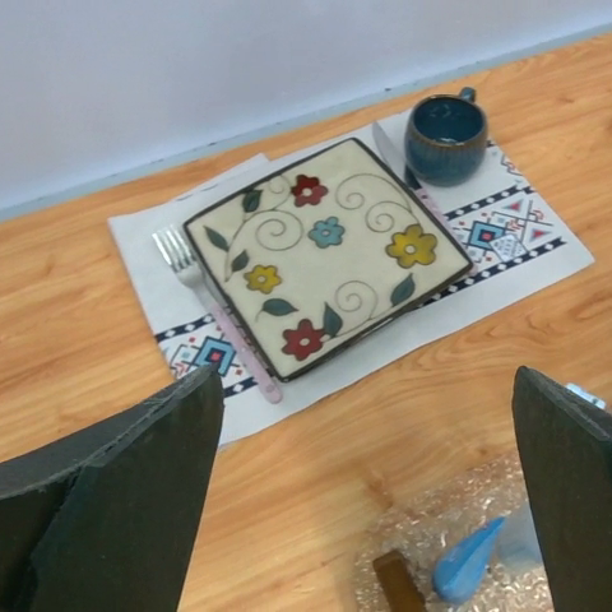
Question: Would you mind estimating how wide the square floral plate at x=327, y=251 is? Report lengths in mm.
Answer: Probably around 215 millimeters.

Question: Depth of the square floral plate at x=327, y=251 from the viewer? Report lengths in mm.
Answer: Roughly 542 millimeters from the viewpoint.

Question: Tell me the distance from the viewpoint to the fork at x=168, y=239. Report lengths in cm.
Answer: It's roughly 55.8 centimeters from the lens.

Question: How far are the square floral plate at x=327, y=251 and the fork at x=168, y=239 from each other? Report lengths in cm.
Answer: Close to 16.3 centimeters.

